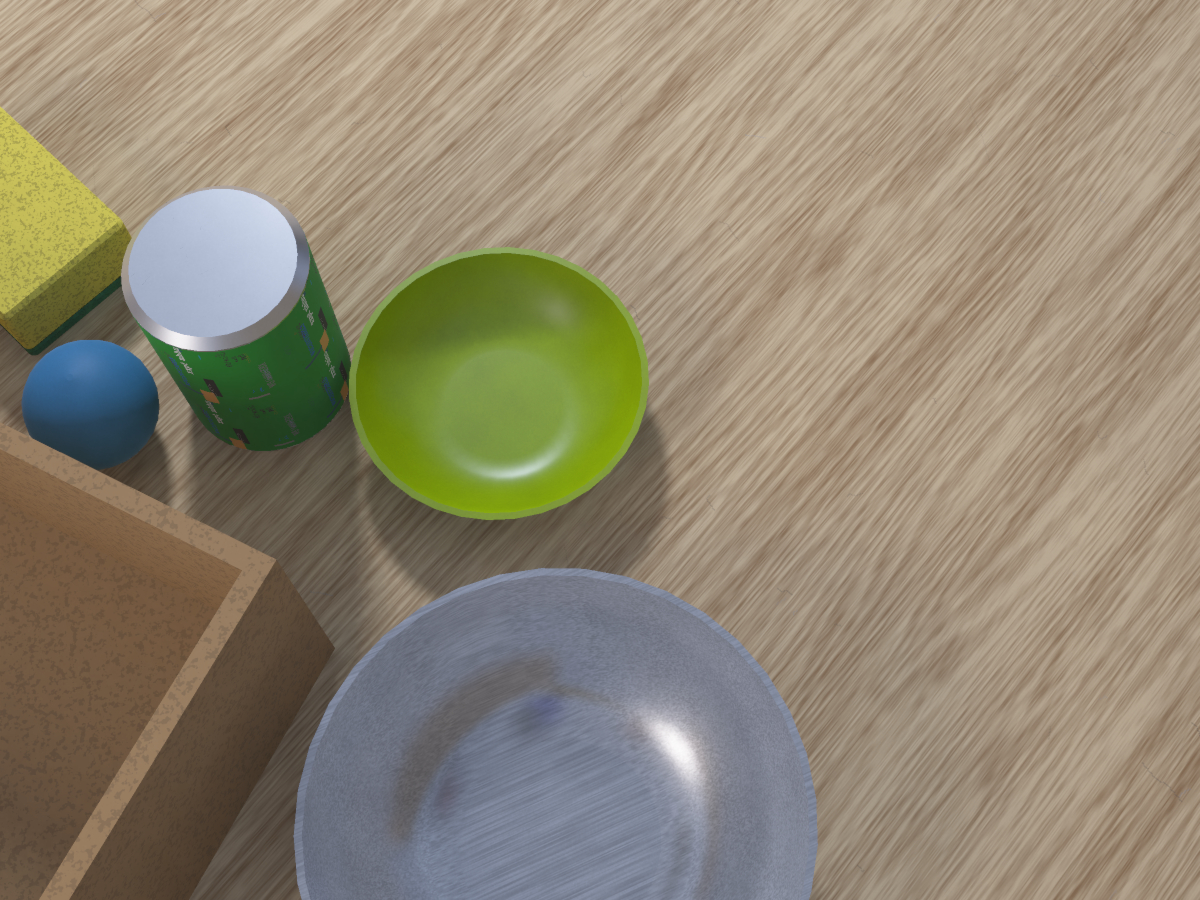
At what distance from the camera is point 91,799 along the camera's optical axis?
24.80 inches

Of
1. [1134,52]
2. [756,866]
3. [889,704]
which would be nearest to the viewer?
[756,866]

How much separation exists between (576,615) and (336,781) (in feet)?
0.373

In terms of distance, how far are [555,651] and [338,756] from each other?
97 millimetres

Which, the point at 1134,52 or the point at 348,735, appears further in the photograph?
the point at 1134,52

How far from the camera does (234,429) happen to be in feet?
2.181

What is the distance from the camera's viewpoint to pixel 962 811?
2.054ft

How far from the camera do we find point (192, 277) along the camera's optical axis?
1.968 ft

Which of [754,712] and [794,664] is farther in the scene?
[794,664]

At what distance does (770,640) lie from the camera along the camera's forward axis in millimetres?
654

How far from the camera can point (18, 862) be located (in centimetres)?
62.1

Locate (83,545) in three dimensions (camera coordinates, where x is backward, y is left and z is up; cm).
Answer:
(-67.2, 22.5, -4.2)

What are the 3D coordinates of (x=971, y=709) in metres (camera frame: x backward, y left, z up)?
(-0.642, -0.155, -0.108)

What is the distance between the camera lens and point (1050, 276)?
719mm

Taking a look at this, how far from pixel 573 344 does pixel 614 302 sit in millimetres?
31

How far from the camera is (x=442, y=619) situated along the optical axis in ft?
1.991

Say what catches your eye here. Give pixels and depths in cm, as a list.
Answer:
- ball (91,402): 64.2 cm

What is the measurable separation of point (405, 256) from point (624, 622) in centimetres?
21.9
